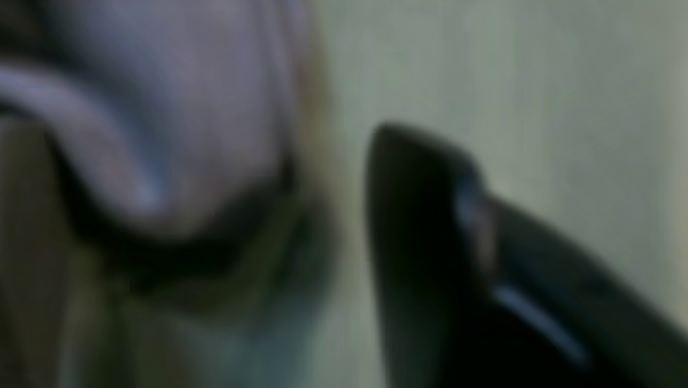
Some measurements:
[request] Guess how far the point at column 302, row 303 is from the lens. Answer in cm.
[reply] 12.9 centimetres
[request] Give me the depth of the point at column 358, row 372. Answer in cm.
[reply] 13.0 centimetres
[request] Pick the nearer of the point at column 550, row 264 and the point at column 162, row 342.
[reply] the point at column 550, row 264
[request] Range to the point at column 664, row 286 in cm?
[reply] 14.2 centimetres
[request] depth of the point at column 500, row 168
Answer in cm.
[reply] 13.8 centimetres
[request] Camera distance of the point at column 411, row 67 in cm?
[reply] 13.6 centimetres
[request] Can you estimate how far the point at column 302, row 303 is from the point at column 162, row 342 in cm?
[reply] 2.6 centimetres
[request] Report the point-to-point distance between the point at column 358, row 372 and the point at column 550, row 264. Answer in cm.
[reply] 5.8 centimetres
